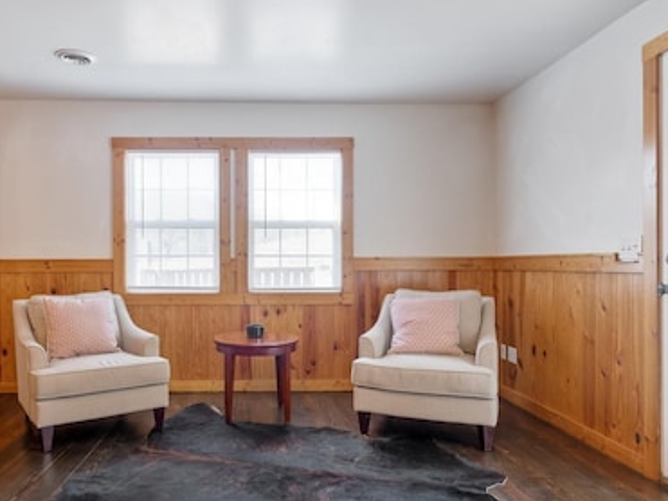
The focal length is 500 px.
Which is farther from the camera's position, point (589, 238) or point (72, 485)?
point (589, 238)

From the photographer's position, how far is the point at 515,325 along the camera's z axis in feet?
13.0

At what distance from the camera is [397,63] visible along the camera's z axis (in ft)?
11.1

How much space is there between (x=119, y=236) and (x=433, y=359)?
2.52 m

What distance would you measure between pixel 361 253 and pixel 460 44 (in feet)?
5.56

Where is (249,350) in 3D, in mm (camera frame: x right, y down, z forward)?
(-540, 622, 3034)

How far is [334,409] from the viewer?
11.6 ft

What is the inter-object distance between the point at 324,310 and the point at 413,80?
1840mm

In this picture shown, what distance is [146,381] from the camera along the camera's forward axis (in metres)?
2.83

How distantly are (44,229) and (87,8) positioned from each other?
2.03 meters

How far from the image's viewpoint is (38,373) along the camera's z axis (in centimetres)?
255

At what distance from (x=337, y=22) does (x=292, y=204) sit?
164 cm

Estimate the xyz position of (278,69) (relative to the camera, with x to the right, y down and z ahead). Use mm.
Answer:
(-395, -1207, 3333)

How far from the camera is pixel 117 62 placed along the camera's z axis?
3.06m

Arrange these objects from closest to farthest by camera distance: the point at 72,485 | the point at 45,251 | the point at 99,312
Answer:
1. the point at 72,485
2. the point at 99,312
3. the point at 45,251

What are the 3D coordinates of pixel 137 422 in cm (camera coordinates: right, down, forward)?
(-129, 112, 307)

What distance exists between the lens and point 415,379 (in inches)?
115

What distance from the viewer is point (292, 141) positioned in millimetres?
4041

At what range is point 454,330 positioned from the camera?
3.36 m

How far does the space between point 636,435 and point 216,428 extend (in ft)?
7.33

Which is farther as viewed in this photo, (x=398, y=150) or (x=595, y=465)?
(x=398, y=150)

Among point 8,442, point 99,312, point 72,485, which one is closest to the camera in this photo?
point 72,485
